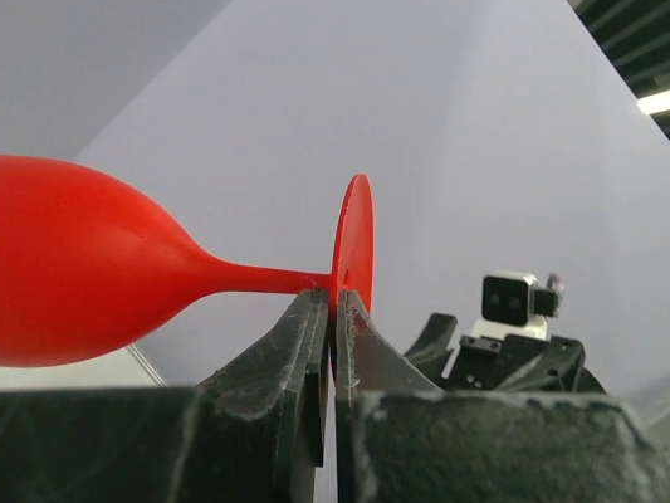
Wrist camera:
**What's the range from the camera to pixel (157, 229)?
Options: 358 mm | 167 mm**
167 mm

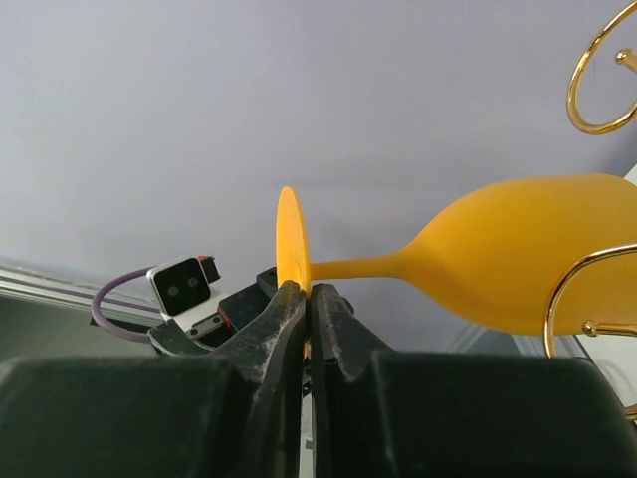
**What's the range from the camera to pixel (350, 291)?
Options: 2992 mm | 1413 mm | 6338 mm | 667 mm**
667 mm

